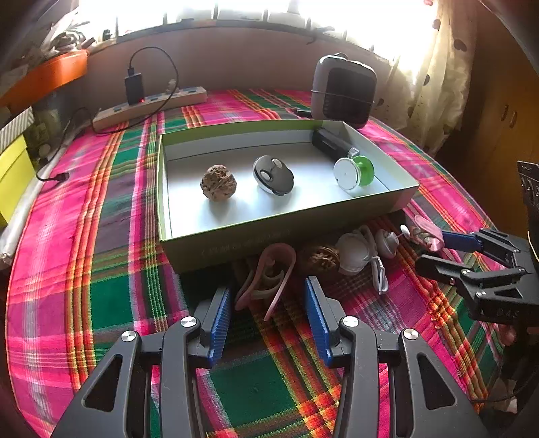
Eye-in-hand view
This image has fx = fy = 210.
Q: In image terms, which way, left or right, should the gripper shift to go from the plugged charger over to the pink clip?
A: Right
Q: In a selfie-style mirrored version of this photo, is the plugged charger on the right side?
A: Yes
Q: After rotating the image 360 degrees, is the walnut on the left or right of the green-and-white spool?
A: Left
Q: Reading the photo as a north-up map, which of the black-and-white round gadget or the grey heater would you reach first when walking in from its southern edge?
A: The black-and-white round gadget
Q: If the photo were rotated 360 degrees, which side would the green-and-white spool end up on, right or left?
A: Right
Q: If the walnut were moved to the other side of the grey heater, which way would it travel in the picture, left or right?
A: Right
